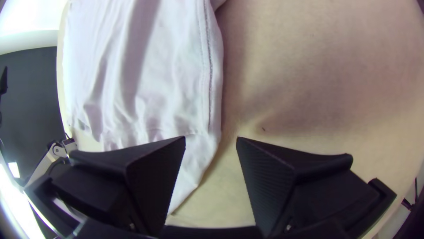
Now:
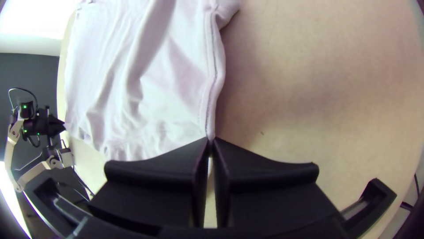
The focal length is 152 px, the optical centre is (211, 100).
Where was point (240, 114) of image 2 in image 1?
[239, 107]
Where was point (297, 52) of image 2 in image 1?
[307, 38]
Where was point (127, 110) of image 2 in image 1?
[120, 104]
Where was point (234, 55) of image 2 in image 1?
[232, 39]
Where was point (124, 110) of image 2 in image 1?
[116, 104]
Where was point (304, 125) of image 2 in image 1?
[310, 122]
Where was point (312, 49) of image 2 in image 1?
[324, 35]
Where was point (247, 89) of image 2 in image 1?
[247, 79]
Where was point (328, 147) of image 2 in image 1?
[334, 147]
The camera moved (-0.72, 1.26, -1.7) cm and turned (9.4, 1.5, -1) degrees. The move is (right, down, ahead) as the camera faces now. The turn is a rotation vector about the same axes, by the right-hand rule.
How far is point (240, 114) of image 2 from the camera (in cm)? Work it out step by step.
In image 1: (239, 107)
Lens distortion: small
With the camera's turn undone = (239, 107) rotated by (-9.4, -1.5, 1) degrees = (235, 133)
Shift in y = 133 − 114 = 19 px
Pixels from centre = 133 − 100 = 33 px
Depth = (focal length × move down − pixels from centre × move ahead) / shift = (152 × 1.26 − 33 × (-1.7)) / 19 = (191.52 − (-56.1)) / 19 = 247.62 / 19 = 13.0 cm
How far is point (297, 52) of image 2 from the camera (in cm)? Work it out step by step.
In image 1: (307, 38)
Lens distortion: too large to triangulate
Estimated depth ≈ 11.3 cm
